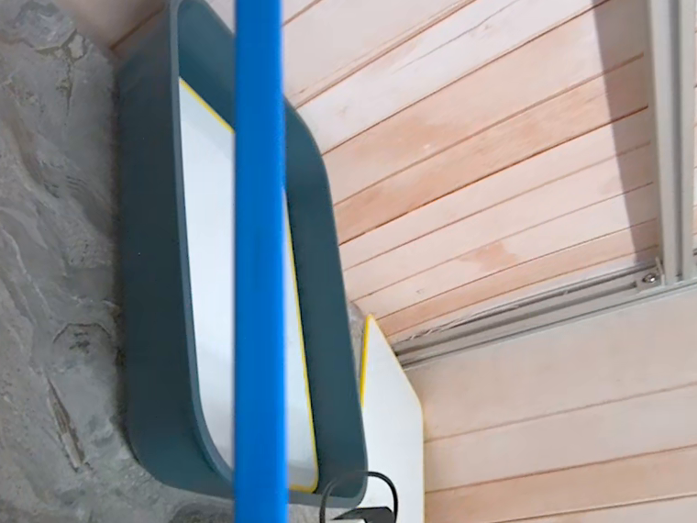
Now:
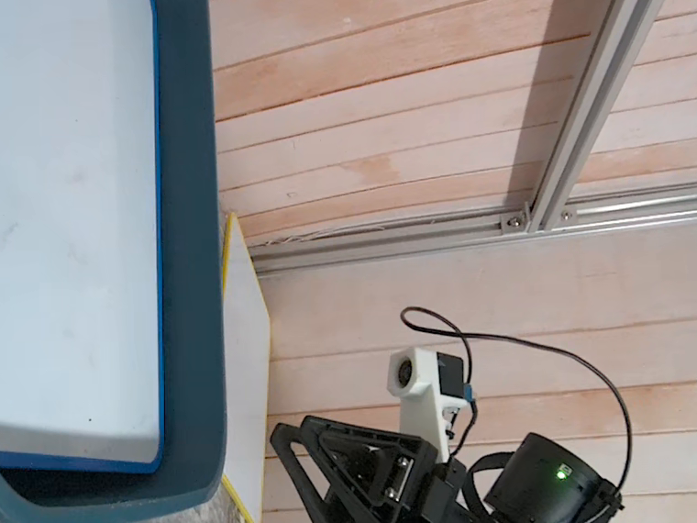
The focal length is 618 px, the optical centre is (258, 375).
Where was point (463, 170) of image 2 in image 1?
[579, 240]
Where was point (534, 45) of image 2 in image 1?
[603, 124]
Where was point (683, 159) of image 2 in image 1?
out of view
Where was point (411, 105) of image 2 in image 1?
[506, 196]
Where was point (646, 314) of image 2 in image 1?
out of view
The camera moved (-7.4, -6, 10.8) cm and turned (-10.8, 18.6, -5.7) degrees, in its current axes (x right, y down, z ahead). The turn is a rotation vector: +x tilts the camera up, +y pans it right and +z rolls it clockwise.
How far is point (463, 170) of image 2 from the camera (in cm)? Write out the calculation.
In image 1: (579, 240)
Lens distortion: small, but non-square pixels can throw off triangulation
Depth ≈ 71.6 cm
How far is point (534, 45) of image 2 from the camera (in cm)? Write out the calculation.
In image 1: (603, 124)
Lens distortion: small, but non-square pixels can throw off triangulation
Depth ≈ 53.8 cm
